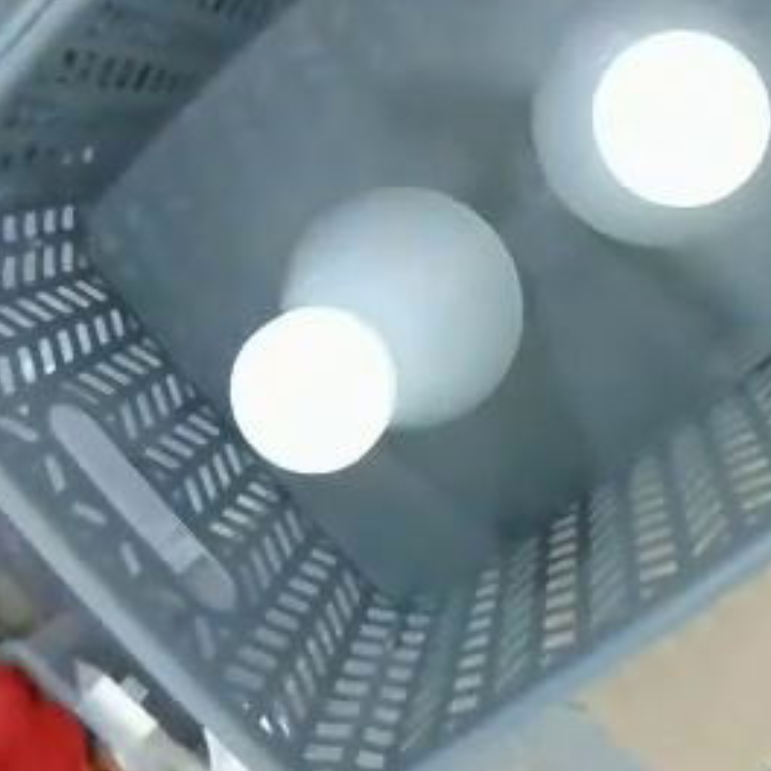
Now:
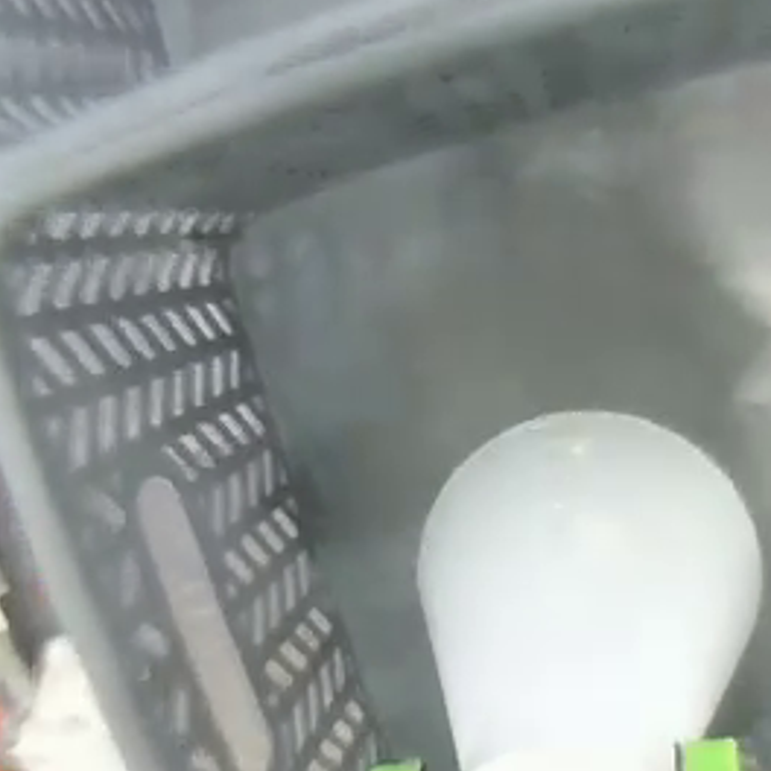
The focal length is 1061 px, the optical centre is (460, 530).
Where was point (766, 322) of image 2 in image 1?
[493, 103]
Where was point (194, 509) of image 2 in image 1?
[105, 423]
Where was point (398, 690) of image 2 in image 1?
[356, 528]
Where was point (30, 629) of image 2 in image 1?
[178, 717]
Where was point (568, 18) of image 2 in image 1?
out of view
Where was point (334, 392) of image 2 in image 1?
[204, 311]
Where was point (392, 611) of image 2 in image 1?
hidden
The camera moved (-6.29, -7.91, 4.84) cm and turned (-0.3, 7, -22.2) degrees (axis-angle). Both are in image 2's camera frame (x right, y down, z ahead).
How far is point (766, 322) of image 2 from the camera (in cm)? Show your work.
In image 1: (493, 103)
Lens distortion: too large to triangulate
Estimated depth ≈ 29.2 cm
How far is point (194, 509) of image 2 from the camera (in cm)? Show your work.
In image 1: (105, 423)
Lens distortion: too large to triangulate
Estimated depth ≈ 26.5 cm
